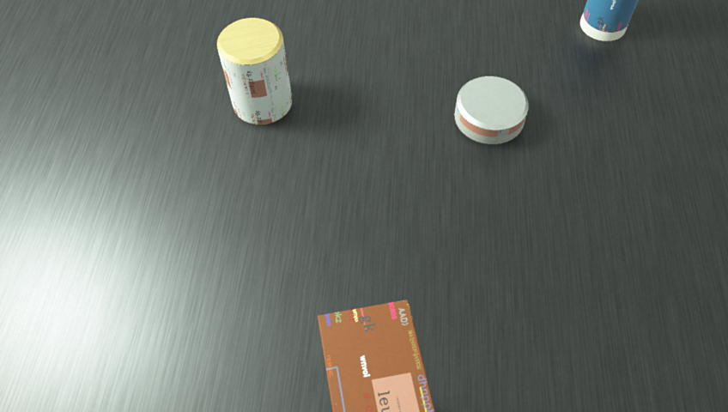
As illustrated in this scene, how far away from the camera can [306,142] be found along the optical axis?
0.804 m

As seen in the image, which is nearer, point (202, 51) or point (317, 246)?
point (317, 246)

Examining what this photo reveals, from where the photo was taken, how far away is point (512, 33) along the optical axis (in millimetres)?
903

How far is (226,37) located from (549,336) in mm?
475

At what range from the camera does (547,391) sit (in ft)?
2.086

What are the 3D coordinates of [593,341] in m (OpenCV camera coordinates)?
(0.229, 0.135, 0.663)

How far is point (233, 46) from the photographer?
739 mm

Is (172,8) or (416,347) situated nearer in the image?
(416,347)

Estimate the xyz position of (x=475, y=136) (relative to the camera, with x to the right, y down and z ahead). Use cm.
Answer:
(13.3, -8.2, 79.2)

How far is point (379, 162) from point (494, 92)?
6.46 inches

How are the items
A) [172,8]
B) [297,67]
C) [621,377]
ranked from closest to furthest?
[621,377] → [297,67] → [172,8]

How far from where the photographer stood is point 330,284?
2.297ft

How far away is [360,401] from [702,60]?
2.304ft

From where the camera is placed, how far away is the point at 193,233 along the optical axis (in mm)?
736

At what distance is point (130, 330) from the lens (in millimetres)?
675

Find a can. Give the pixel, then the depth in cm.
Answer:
(491, 110), 78.3 cm

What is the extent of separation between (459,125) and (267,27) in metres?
0.254

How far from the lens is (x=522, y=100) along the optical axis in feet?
2.593
